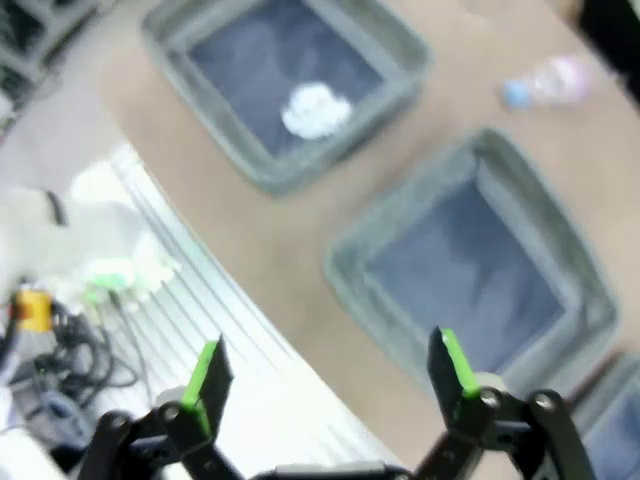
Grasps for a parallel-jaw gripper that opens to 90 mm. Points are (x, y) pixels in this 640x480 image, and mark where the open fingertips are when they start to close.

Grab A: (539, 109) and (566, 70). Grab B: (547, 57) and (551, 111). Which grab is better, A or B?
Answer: B

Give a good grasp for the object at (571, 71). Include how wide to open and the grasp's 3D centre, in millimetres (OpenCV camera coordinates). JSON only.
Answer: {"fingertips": [[536, 63], [558, 109]], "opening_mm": 65, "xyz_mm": [285, -202, 360]}

